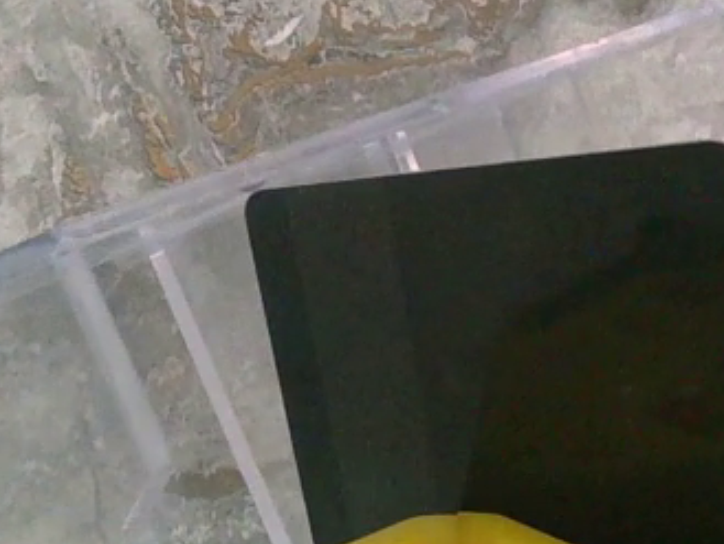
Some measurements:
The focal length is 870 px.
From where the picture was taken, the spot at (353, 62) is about 16.3 cm away.
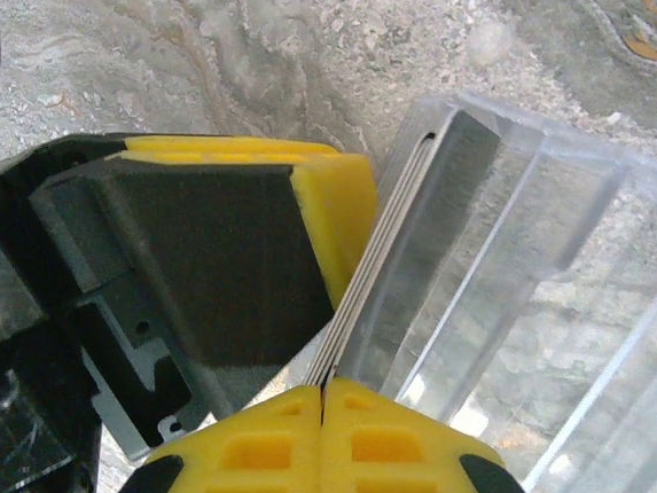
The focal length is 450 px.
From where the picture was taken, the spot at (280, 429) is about 7.2 cm away.
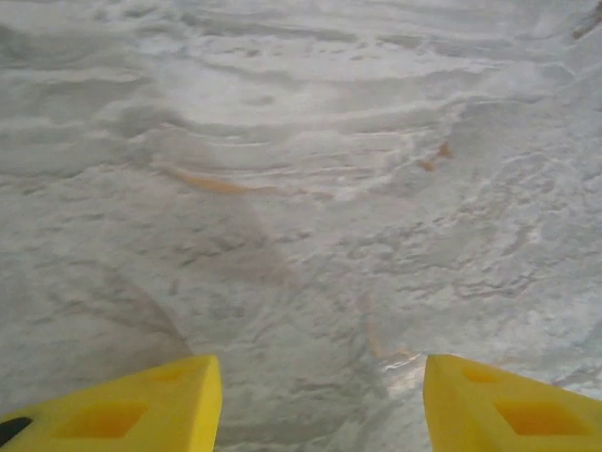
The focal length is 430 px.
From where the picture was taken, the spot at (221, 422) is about 9.7 cm away.
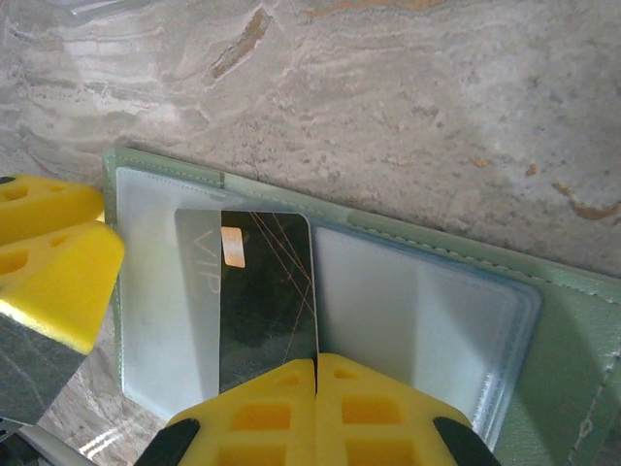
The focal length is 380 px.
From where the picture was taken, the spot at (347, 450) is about 5.7 cm away.
